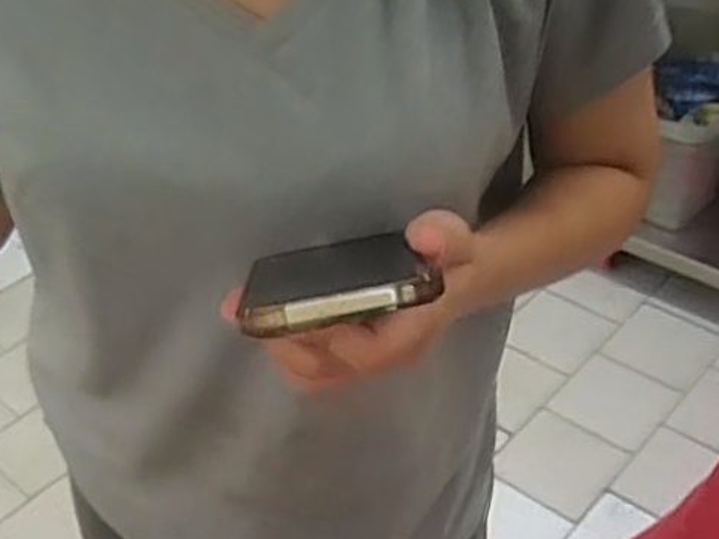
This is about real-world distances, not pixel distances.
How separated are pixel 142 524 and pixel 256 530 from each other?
0.412ft

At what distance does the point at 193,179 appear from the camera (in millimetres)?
471

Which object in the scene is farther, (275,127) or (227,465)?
(227,465)

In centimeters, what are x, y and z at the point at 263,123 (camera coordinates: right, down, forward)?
(-4.7, -7.1, 46.5)

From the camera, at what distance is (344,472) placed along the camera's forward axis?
23.79 inches

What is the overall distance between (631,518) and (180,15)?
152.9 centimetres

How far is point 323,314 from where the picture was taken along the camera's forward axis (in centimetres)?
34.0

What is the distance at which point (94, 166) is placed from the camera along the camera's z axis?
471mm

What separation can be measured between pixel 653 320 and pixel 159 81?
6.151 ft

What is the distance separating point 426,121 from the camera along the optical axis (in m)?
0.47

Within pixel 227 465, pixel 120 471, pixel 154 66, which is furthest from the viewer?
pixel 120 471

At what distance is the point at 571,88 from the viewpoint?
0.56 metres

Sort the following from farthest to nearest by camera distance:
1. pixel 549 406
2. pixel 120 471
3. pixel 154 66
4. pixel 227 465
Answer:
pixel 549 406, pixel 120 471, pixel 227 465, pixel 154 66

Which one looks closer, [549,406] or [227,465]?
[227,465]

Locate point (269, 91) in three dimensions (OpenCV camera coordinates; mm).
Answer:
(-43, -86, 462)

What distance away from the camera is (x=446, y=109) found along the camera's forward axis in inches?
18.77

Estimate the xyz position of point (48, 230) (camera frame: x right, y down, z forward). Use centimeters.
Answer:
(-16.8, -2.1, 51.6)

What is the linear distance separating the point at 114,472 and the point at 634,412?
146.4cm

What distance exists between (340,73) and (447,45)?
56 millimetres

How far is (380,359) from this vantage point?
1.308 ft

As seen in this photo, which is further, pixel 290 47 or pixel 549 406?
pixel 549 406

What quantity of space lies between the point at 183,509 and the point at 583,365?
151.4 cm

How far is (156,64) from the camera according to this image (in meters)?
0.46
